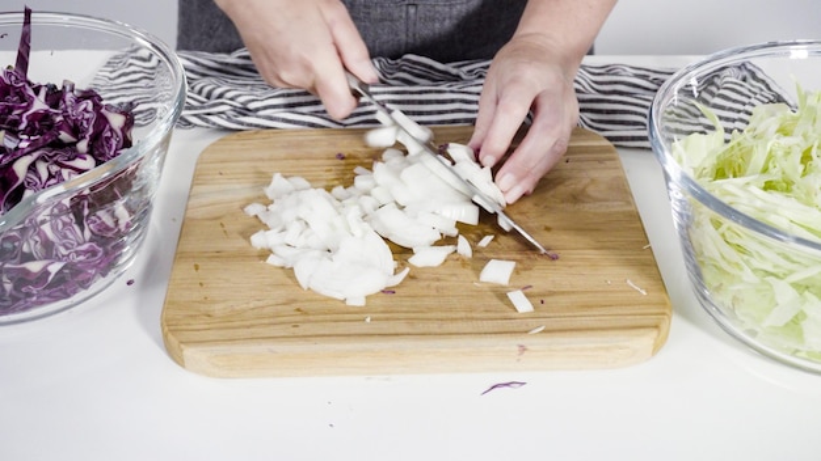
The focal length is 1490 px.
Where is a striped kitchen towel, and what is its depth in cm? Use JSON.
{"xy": [416, 96], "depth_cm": 120.1}
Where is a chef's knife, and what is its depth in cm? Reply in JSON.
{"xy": [446, 164], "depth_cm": 108.8}
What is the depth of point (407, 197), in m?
1.088
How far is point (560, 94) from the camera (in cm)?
111.3
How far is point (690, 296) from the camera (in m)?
1.041
